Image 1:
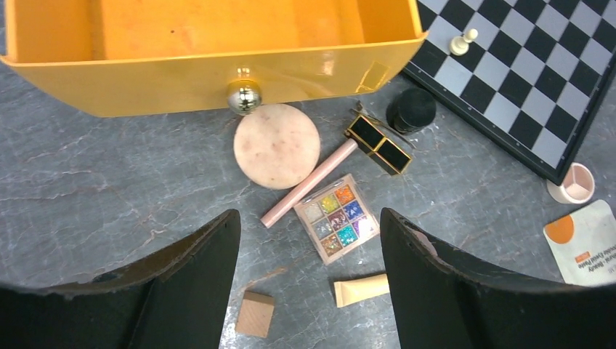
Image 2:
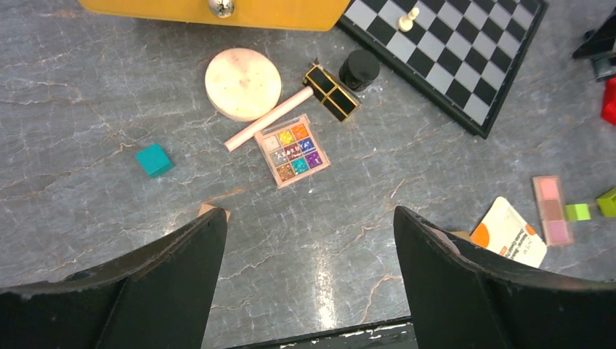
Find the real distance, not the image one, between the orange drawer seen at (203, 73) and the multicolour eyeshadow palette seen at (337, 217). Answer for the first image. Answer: 20.3 cm
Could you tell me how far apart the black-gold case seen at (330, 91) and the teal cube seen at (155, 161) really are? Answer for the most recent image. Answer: 21.5 cm
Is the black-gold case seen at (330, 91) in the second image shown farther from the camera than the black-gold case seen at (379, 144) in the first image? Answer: yes
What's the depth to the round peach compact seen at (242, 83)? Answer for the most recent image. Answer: 36.9 cm
